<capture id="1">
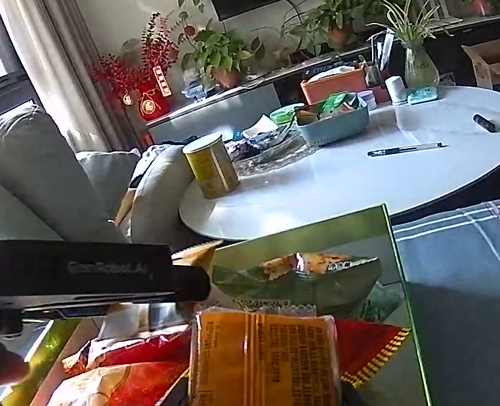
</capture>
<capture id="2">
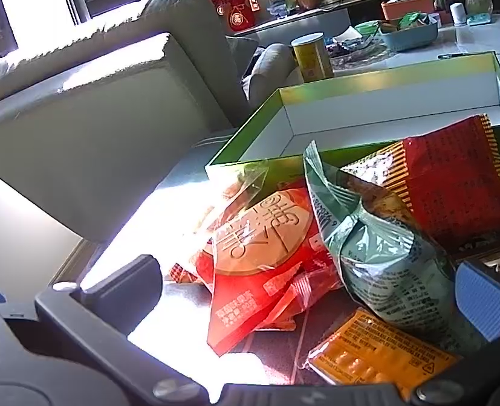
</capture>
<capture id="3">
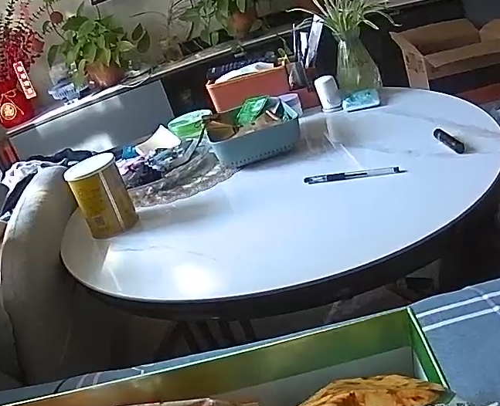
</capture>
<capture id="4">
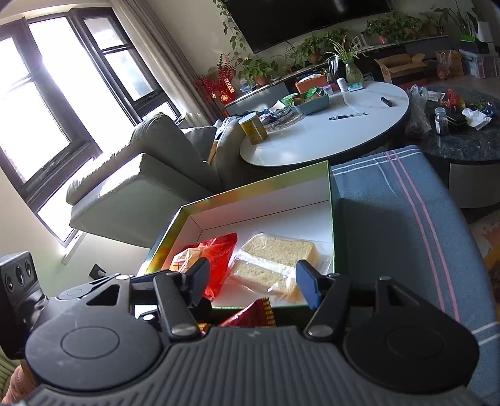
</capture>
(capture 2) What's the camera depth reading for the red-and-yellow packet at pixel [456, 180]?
roughly 25 cm
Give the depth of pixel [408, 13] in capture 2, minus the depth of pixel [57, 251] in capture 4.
36 cm
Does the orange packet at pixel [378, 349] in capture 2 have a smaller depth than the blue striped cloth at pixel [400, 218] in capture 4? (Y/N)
Y
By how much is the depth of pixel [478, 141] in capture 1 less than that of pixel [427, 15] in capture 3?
145 cm
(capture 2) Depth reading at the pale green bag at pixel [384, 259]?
roughly 17 cm
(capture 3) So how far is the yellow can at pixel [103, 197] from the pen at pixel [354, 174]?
roughly 37 cm
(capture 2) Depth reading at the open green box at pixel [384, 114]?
roughly 50 cm
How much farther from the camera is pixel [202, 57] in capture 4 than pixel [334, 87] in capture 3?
94 cm
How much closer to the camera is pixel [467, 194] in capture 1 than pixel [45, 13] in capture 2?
98 cm
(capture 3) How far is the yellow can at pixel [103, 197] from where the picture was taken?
roughly 85 cm
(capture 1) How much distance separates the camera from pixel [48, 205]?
roughly 63 cm
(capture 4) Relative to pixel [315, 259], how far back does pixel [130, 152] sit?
roughly 33 cm
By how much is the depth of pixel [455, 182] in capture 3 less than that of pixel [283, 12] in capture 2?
164 cm
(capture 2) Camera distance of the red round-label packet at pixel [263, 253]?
roughly 26 cm
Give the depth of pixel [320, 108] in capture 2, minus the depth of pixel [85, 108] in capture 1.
-166 cm
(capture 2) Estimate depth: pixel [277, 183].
roughly 37 cm
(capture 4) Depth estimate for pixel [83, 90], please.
roughly 123 cm
